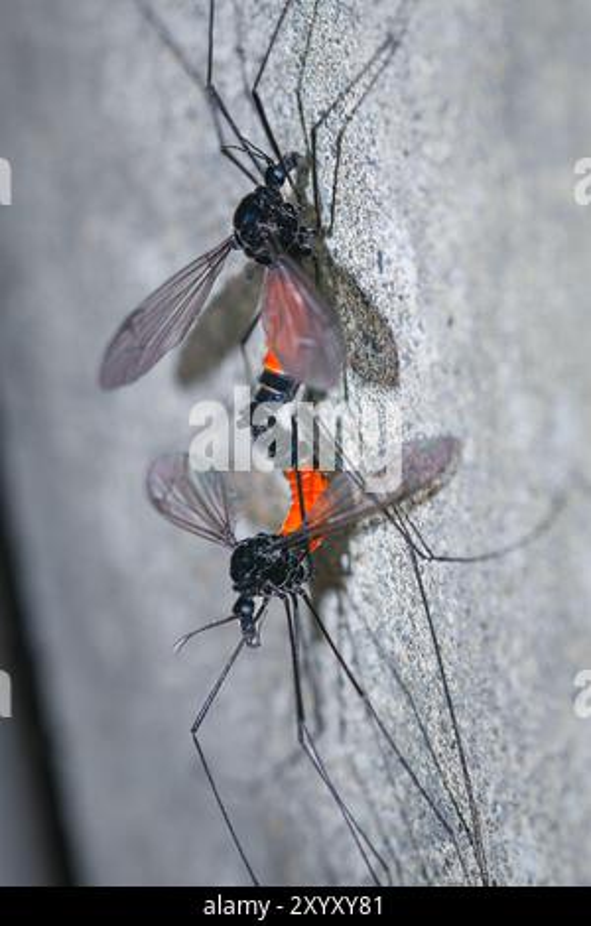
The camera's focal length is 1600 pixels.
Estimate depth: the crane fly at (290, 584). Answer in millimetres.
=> 81 millimetres
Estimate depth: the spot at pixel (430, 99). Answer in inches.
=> 3 inches
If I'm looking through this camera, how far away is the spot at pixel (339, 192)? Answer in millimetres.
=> 77 millimetres
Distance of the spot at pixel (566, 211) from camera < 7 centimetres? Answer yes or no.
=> no
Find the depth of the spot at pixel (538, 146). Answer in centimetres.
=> 9 centimetres
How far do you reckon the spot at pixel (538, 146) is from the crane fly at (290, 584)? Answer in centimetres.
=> 3 centimetres
